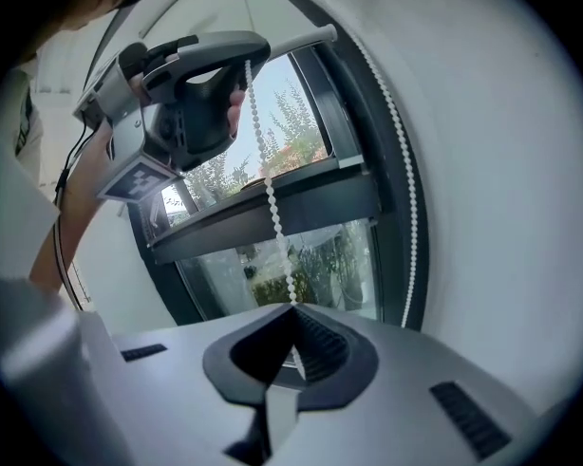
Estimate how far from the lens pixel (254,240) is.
approximately 26.4 centimetres
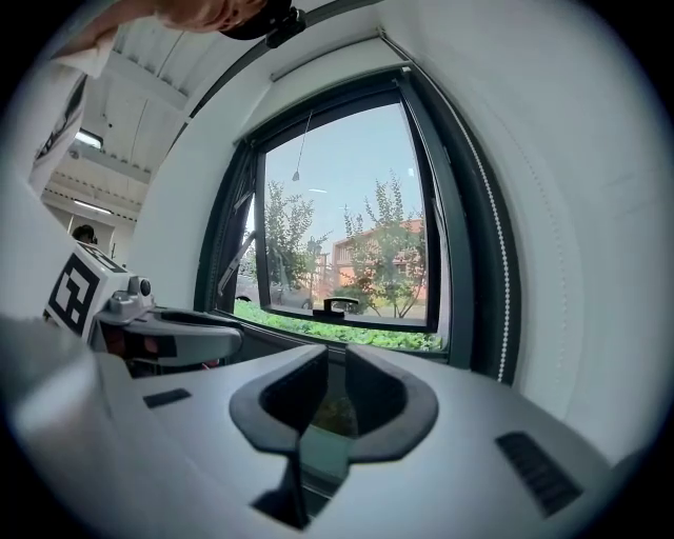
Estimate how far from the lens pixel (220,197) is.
approximately 50.5 centimetres
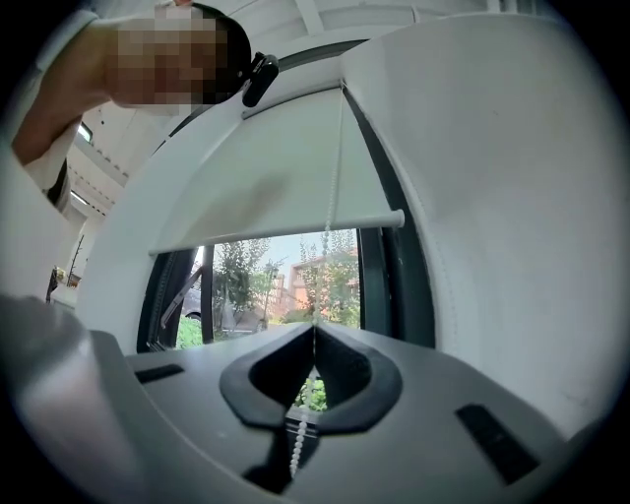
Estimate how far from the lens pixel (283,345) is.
approximately 7.0 centimetres
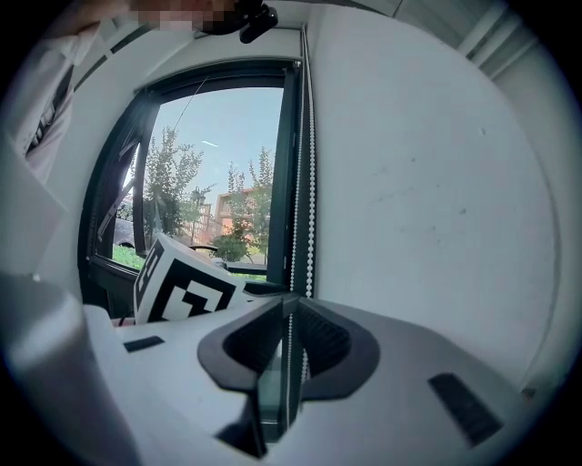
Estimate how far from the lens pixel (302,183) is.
approximately 23.8 centimetres
